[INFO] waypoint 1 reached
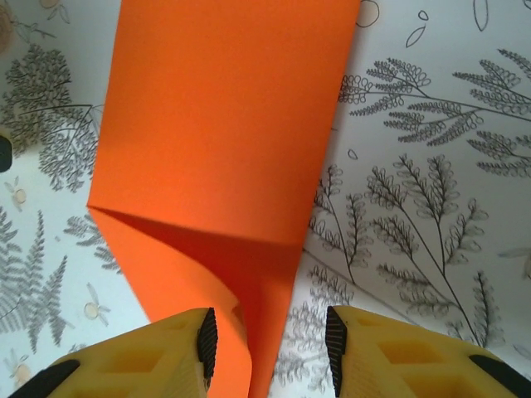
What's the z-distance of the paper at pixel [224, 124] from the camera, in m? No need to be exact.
I'd estimate 0.13 m.

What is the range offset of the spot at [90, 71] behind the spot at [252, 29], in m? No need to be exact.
Around 0.03 m, I think.

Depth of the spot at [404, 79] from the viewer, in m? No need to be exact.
Around 0.11 m.

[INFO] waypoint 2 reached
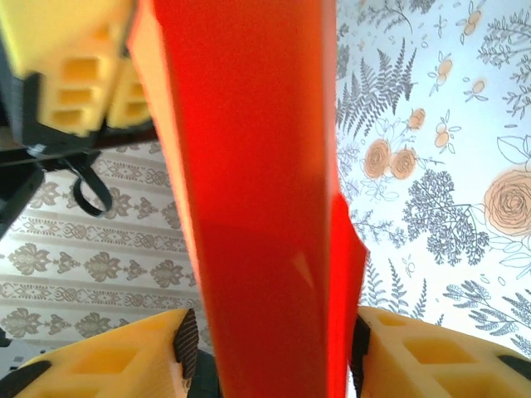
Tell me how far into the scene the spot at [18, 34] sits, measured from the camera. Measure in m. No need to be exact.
Around 0.08 m.

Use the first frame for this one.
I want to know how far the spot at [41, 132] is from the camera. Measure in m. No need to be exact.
Close to 0.16 m.

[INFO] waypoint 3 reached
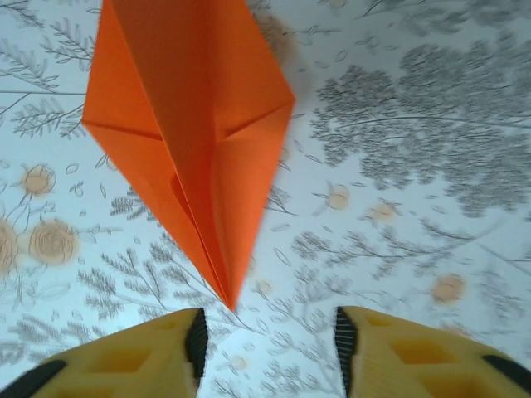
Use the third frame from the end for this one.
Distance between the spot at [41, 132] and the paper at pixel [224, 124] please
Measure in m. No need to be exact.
About 0.11 m.

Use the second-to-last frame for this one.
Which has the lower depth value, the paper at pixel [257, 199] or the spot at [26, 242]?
The paper at pixel [257, 199] sits closer.

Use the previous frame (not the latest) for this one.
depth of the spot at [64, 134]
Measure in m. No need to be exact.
The camera is 0.11 m from the spot at [64, 134].

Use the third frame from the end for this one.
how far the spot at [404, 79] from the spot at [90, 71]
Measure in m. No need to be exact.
It comes to 0.14 m.

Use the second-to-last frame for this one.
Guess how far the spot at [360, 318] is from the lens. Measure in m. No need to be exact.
Depth: 0.08 m.

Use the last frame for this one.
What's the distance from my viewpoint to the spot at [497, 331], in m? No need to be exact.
The spot at [497, 331] sits about 0.21 m away.

